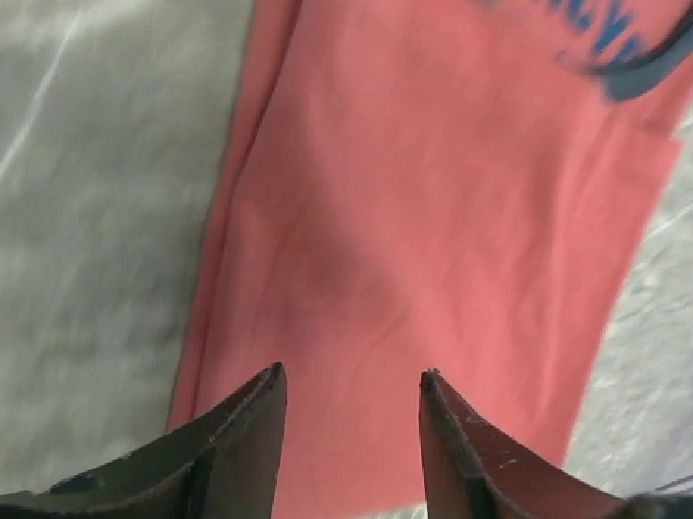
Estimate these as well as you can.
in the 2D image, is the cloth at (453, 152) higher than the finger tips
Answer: yes
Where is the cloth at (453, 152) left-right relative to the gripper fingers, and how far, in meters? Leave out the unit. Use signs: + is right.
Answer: 0.036
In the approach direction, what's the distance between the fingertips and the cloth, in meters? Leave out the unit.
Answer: 0.115
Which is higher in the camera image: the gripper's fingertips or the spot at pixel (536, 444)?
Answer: the gripper's fingertips
